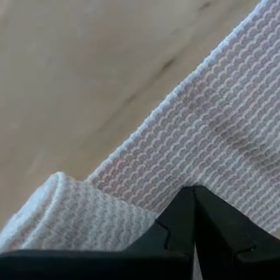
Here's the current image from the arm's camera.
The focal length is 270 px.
Q1. How far is the flat strip at pixel (222, 158) from my fingertips? Answer in cm.
A1. 2.6 cm.

Q2. If I wanted my jaws lined up with the small roll at pixel (63, 221), how far would I slide sideways? Answer in cm.
A2. 4.1 cm left.

